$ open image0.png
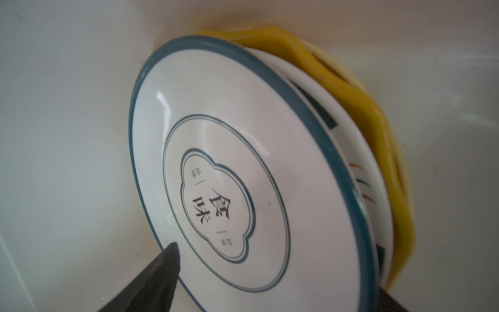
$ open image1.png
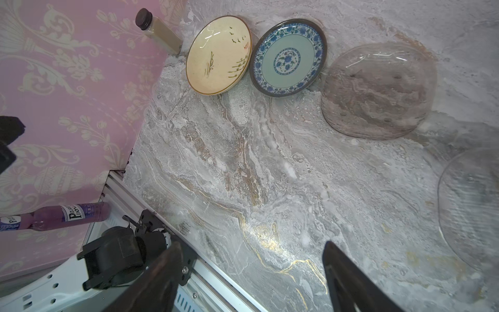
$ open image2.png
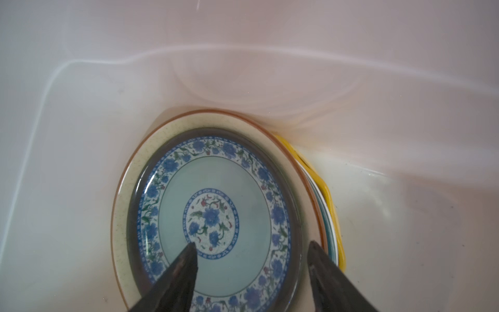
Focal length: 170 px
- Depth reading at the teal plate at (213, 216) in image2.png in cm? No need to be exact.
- 15cm.
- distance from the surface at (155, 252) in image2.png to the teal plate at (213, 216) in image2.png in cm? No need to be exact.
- 6cm.
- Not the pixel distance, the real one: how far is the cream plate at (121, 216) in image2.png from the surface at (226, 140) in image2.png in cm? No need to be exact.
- 12cm.
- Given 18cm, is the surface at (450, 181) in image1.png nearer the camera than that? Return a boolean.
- False
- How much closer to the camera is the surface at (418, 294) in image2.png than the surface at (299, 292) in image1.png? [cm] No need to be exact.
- 15cm.
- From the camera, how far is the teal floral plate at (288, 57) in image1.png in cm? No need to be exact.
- 35cm.
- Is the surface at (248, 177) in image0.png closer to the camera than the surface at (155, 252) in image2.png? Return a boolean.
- True
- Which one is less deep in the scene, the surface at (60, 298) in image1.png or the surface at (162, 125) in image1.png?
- The surface at (60, 298) in image1.png.
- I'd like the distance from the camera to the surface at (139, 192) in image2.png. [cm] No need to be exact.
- 16cm.
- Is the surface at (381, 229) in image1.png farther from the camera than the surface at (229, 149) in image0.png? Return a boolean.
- True
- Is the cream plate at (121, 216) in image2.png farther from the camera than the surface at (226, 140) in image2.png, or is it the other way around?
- The cream plate at (121, 216) in image2.png.
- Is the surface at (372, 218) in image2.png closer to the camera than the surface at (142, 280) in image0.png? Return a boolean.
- False
